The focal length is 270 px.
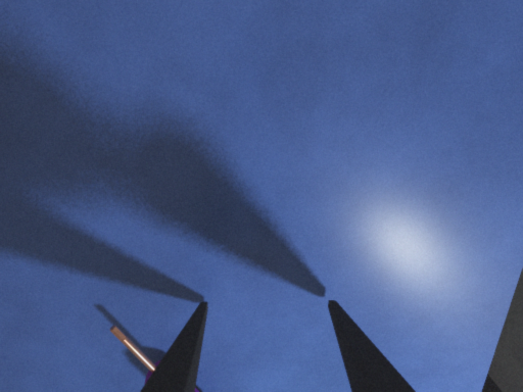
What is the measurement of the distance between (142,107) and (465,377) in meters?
0.291

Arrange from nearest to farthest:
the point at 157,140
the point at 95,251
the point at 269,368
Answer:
the point at 157,140
the point at 95,251
the point at 269,368

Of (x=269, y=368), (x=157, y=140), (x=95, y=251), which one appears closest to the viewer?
(x=157, y=140)

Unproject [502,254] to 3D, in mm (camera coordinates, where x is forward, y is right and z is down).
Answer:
(160, 143, 35)

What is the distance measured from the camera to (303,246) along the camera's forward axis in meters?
0.148

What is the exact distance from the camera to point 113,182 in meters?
0.127

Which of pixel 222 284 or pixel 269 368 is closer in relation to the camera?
pixel 222 284

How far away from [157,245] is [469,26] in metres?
0.172

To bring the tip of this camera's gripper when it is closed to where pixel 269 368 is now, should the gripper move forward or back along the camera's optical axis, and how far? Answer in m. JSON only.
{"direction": "forward", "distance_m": 0.031}

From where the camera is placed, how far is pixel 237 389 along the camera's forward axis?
0.651ft

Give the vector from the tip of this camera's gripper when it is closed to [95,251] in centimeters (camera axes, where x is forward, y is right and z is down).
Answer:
(-1.8, -9.2, -3.5)

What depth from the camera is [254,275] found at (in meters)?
0.155

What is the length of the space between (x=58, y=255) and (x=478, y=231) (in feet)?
0.753

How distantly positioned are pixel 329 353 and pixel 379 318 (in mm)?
44

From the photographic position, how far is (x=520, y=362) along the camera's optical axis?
1.979ft

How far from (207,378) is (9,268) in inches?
5.52

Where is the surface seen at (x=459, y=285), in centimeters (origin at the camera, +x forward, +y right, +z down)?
(16.8, 12.4, 5.6)

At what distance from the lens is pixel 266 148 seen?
0.124 m

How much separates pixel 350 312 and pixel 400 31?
155mm

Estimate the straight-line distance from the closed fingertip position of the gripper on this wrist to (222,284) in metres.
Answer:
0.030

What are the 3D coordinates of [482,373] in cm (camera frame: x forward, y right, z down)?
(20.8, 17.1, 13.7)

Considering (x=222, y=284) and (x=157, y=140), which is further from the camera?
(x=222, y=284)

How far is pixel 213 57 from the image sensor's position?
0.353ft

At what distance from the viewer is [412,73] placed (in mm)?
114

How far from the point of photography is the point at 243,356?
18.3 centimetres

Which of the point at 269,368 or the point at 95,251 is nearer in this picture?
the point at 95,251
